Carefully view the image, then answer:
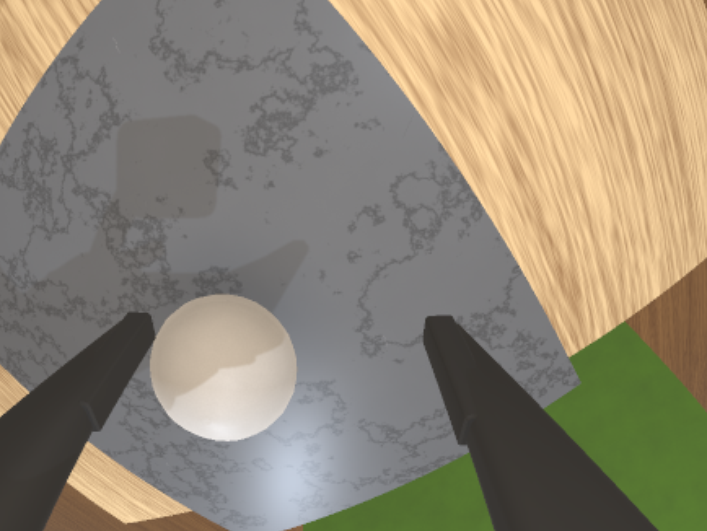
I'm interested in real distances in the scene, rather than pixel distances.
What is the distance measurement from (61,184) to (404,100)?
189mm

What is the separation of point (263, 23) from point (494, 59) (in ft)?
0.361

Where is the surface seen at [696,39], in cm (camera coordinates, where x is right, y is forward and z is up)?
(21.7, 16.0, 13.6)

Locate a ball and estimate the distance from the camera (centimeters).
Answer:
(223, 367), 15.8 centimeters

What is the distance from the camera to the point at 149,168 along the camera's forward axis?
18.2 cm

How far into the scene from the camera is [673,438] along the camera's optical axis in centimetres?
41.4

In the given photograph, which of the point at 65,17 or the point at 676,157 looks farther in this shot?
the point at 676,157

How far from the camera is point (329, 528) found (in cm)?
62.6

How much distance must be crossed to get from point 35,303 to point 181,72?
18.6cm

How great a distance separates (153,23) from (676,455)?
70.5 centimetres

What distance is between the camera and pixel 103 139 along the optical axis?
17.3 cm

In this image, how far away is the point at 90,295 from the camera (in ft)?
0.697

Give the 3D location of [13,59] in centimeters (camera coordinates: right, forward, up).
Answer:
(-18.6, 14.6, 11.2)

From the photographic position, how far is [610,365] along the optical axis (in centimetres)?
58.1

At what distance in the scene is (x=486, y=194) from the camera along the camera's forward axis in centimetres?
20.0

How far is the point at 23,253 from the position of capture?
7.74 inches
